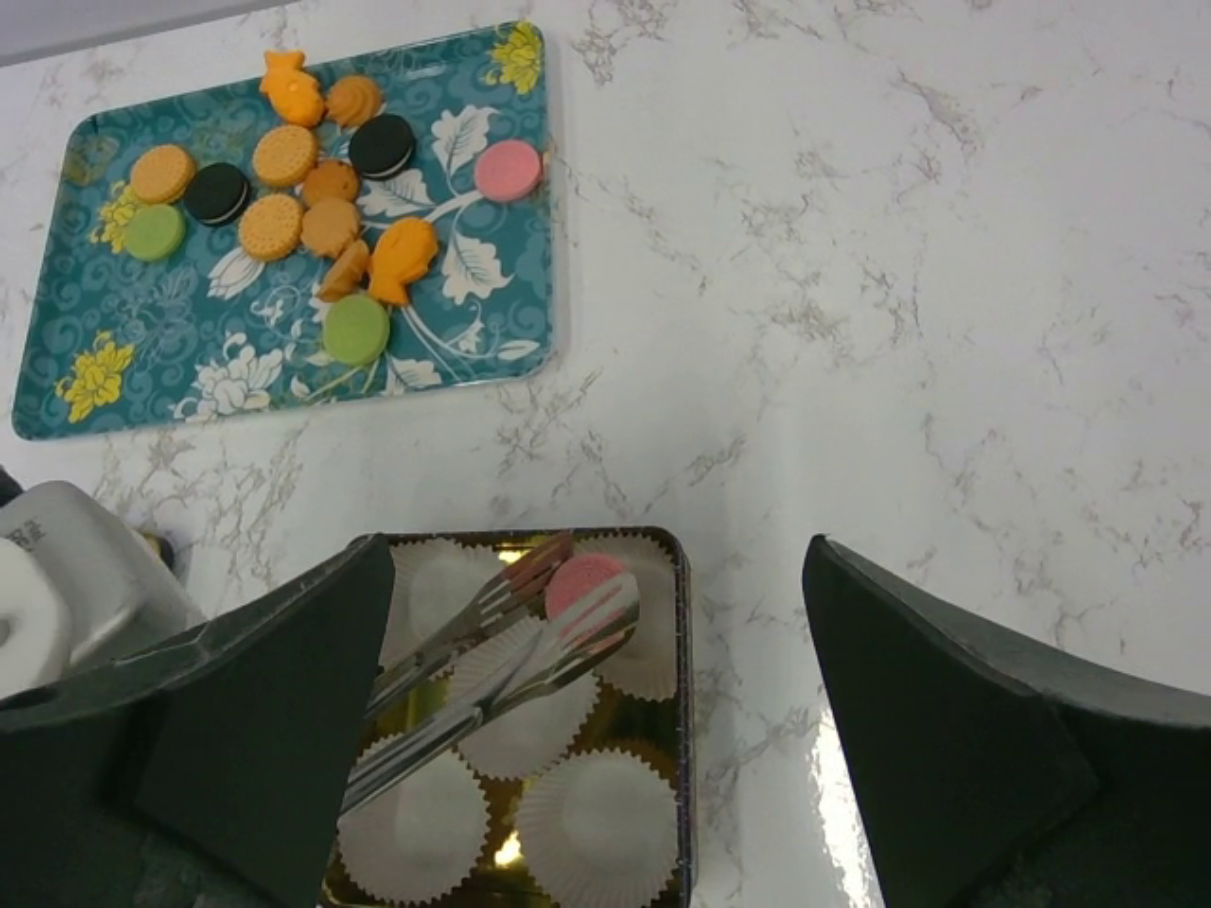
width across the pink cookie at (511, 165): 45 millimeters
lens-to-tray at (199, 335) distance: 492 millimeters
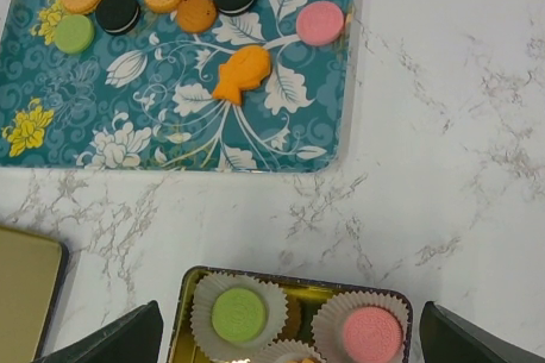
width across the green cookie at (239, 311): 45 millimeters
lens-to-tray at (127, 102) distance: 456 millimeters
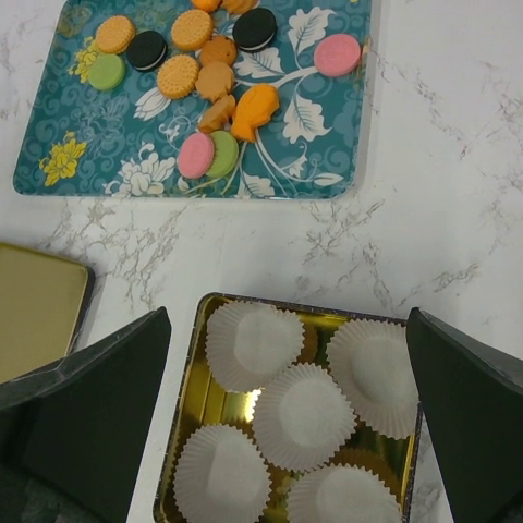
width across the orange cookie at (178, 75): 47 millimeters
lens-to-tray at (204, 403) distance: 334 millimeters
